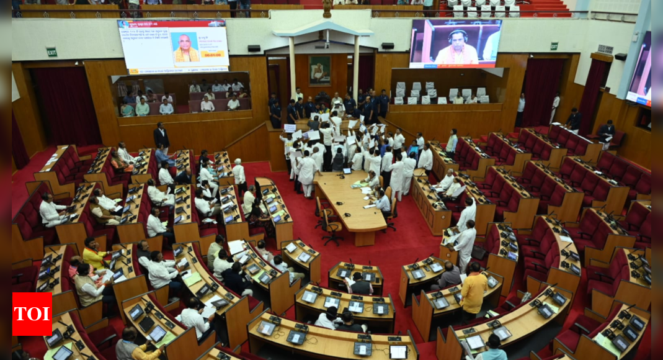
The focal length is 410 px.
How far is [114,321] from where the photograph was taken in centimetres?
781

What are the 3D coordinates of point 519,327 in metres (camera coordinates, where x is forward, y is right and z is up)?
(6.69, 3.08, -2.42)

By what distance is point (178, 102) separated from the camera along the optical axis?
59.7ft

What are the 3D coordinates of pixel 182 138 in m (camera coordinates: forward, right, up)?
(15.02, -5.48, 1.54)

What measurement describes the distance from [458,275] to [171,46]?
11819mm

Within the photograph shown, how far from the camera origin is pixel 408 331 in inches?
251

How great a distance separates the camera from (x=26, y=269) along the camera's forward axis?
8.27 meters

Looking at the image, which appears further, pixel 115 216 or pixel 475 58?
pixel 475 58

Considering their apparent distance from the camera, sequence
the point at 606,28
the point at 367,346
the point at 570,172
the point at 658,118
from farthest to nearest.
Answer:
1. the point at 606,28
2. the point at 570,172
3. the point at 367,346
4. the point at 658,118

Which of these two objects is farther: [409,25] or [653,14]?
[409,25]

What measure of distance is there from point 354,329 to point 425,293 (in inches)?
61.1

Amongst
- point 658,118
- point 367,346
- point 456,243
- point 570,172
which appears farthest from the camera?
point 570,172

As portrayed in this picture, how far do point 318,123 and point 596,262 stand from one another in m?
8.72

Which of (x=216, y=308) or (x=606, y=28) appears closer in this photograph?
(x=216, y=308)

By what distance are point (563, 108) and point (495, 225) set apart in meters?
10.9

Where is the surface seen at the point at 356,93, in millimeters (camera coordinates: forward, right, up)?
(15289, 953, 3243)

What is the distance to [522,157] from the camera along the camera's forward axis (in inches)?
519

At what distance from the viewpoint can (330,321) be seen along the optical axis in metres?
6.80

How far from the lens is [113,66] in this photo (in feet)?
45.5

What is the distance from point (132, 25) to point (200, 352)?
37.1ft

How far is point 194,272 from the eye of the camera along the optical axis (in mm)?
7863

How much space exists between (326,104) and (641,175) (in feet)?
35.0

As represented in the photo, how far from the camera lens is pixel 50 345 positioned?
5992mm
